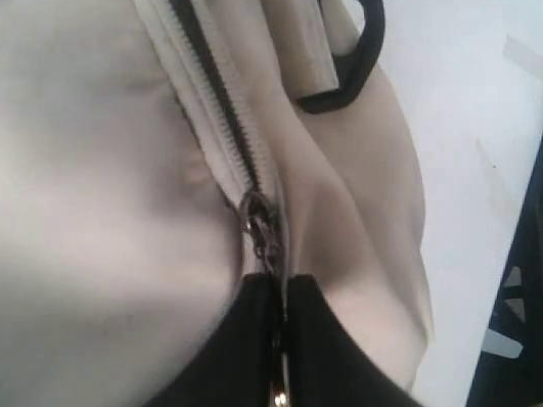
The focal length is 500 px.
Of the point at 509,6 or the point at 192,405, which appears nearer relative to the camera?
the point at 192,405

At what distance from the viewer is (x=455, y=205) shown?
360 mm

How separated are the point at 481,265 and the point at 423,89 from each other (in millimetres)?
133

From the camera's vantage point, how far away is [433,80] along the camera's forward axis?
376mm

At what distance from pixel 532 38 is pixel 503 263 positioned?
0.641 ft

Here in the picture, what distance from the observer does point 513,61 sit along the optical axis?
0.407 metres

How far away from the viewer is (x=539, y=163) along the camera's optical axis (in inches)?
15.49

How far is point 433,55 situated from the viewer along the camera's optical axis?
0.380 meters

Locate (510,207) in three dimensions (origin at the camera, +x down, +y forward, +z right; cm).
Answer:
(0.2, 37.7, 17.8)

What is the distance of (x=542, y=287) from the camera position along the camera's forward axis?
0.387 m

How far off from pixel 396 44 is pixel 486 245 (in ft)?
0.526

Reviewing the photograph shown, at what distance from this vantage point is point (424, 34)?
38.2 cm

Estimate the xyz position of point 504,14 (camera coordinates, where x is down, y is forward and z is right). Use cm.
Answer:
(-15.7, 41.4, 19.3)

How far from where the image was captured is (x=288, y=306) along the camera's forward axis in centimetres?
10.2

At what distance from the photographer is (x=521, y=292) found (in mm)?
380

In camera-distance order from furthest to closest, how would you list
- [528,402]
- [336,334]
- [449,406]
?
[528,402] → [449,406] → [336,334]

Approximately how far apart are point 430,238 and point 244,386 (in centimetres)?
29.4

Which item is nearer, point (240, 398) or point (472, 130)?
point (240, 398)

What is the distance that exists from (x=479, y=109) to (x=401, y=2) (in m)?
0.102

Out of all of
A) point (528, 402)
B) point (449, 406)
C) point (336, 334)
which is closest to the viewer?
point (336, 334)

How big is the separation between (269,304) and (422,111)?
0.300 metres

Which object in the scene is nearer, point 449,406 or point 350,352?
point 350,352

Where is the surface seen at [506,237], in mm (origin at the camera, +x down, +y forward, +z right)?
(25, 370, 171)
